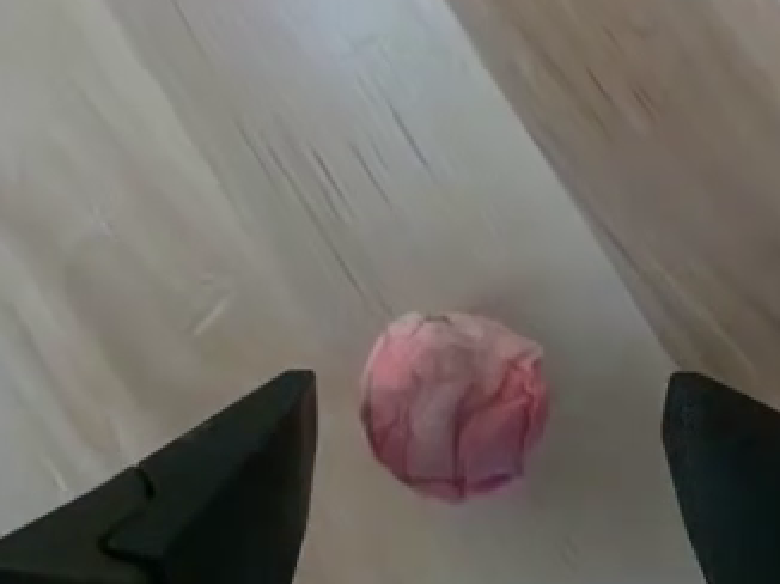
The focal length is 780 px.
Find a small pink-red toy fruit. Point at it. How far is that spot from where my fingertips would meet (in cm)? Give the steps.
Where the fingertips would meet: at (508, 413), depth ≈ 11.0 cm
Small pink-red toy fruit: at (455, 403), depth ≈ 10.0 cm
Forward = object depth − fingertip depth = 10.0 − 11.0 = -1.0 cm
Right of the fingertips ≈ -0.8 cm
Down from the fingertips ≈ -0.3 cm
Total distance = √(forward² + right² + down²) = √((-1.0)² + (-0.8)² + (-0.3)²) = 1.3 cm
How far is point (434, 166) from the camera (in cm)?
11.6
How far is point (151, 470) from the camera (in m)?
0.073
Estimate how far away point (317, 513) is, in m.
0.116
